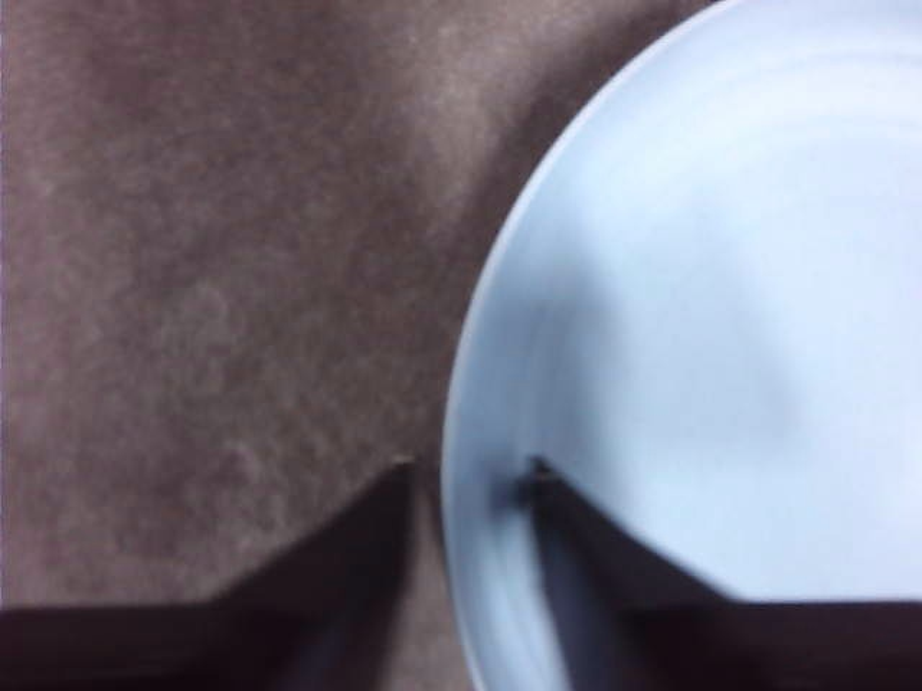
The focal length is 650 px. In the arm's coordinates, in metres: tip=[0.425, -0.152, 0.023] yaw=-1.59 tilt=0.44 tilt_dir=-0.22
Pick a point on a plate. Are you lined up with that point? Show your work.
Plate: pixel (692, 331)
Spot straight below the gripper: (471, 478)
Offset right in the picture ≈ 0.051 m
Offset up in the picture ≈ 0.031 m
Picture right, in the arm's axes = (cos(yaw), sin(yaw)) = (cos(-1.59), sin(-1.59)) = (-0.019, -1.000)
Picture up, in the arm's axes = (-sin(yaw), cos(yaw)) = (1.000, -0.019)
Move = offset right × picture right + offset up × picture up = 0.051 × (-0.019, -1.000) + 0.031 × (1.000, -0.019) = (0.030, -0.052) m
Goal = tip + move = (0.425, -0.152) + (0.030, -0.052) = (0.455, -0.204) m
Length of the move = √(0.030² + (-0.052)²) = 0.060 m
Lined up (within 0.02 m)? 0.060 ≥ 0.02, so no
